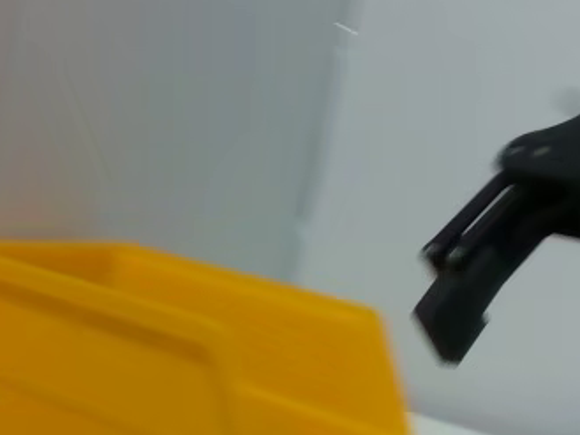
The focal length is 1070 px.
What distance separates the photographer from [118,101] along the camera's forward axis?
0.642m

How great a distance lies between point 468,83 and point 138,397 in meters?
0.475

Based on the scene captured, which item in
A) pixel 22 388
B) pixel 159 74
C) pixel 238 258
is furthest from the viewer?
pixel 238 258

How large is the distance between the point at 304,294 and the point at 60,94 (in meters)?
0.174

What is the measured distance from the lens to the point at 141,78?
0.658m

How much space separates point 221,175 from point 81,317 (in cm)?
29.7

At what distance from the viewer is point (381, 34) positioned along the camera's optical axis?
88.4 cm

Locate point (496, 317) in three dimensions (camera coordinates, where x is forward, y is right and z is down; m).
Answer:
(0.846, 0.161, 0.079)

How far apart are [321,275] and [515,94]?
0.212m

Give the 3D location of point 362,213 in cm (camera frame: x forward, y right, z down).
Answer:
(88.7, 5.9, -0.3)

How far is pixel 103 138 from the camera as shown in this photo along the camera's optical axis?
63.4 cm

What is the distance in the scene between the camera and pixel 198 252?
2.498 feet

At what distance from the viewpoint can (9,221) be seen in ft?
1.885

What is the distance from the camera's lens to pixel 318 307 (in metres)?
0.562

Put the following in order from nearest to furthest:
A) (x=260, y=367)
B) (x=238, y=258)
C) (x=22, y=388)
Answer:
(x=22, y=388)
(x=260, y=367)
(x=238, y=258)

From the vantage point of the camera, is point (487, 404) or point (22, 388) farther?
point (487, 404)

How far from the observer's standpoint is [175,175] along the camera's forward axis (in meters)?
0.714

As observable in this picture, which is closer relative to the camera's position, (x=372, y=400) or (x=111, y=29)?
(x=372, y=400)

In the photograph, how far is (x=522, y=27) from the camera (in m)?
0.839

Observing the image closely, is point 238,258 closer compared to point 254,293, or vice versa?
point 254,293

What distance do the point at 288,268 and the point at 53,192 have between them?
0.329m

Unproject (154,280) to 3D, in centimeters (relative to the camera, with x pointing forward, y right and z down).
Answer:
(62.0, -7.9, 3.7)

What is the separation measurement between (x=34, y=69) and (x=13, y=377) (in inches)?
6.54
